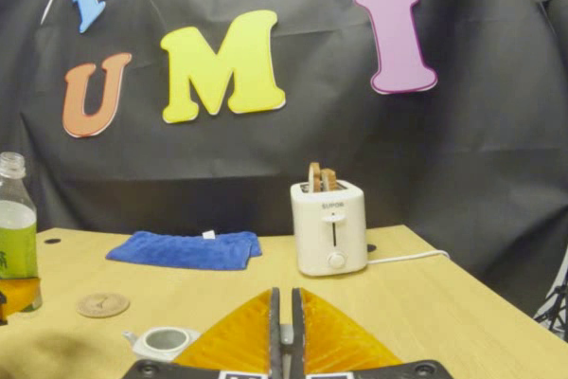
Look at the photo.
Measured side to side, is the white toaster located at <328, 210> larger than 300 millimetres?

no

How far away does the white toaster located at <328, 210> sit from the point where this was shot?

50.8 centimetres

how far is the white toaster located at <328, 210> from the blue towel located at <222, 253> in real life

28.7 centimetres

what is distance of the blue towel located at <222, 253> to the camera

66.2 centimetres

